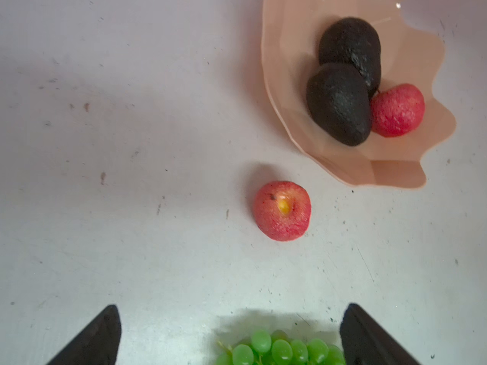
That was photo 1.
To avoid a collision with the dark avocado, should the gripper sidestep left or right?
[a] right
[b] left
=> b
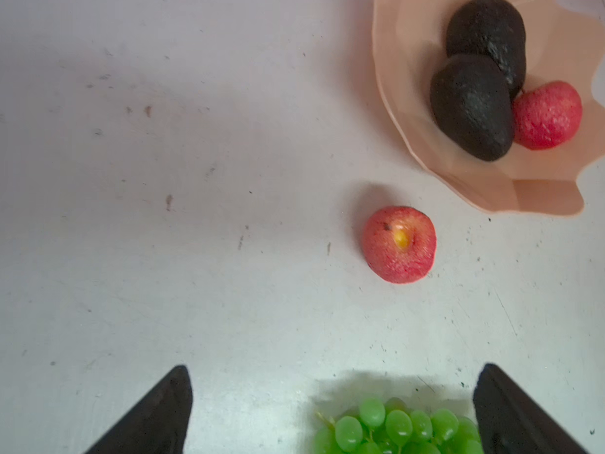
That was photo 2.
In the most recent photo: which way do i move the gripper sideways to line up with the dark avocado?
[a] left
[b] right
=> b
